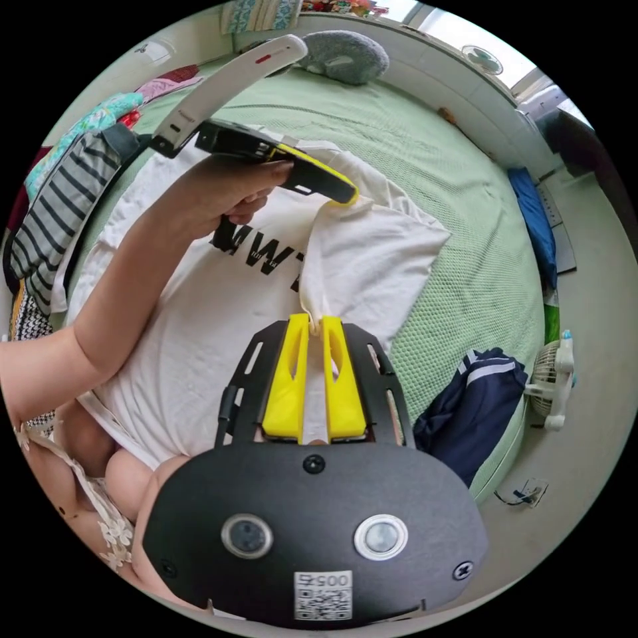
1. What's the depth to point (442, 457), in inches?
8.8
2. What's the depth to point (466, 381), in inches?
9.3
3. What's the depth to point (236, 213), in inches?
6.5
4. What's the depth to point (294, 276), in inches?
9.5
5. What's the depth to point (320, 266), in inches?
9.5
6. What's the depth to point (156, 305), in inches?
8.4
